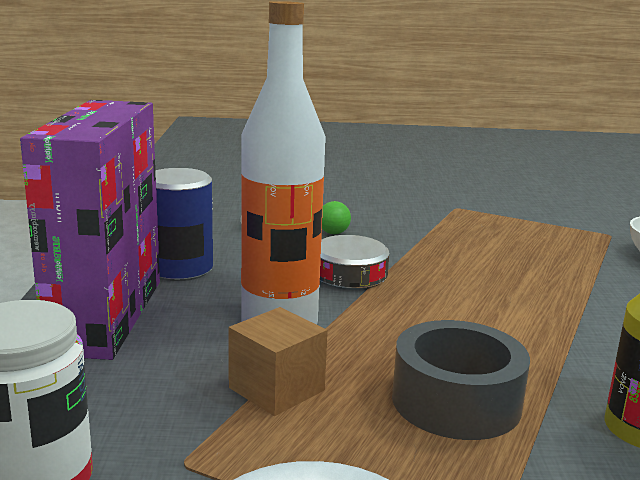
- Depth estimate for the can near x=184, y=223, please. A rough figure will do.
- About 81 cm.
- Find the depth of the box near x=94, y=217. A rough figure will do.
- About 62 cm.
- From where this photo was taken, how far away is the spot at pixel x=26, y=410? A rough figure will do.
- About 45 cm.
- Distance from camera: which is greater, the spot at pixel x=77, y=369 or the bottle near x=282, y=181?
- The bottle near x=282, y=181.
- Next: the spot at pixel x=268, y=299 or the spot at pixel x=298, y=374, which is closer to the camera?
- The spot at pixel x=298, y=374.
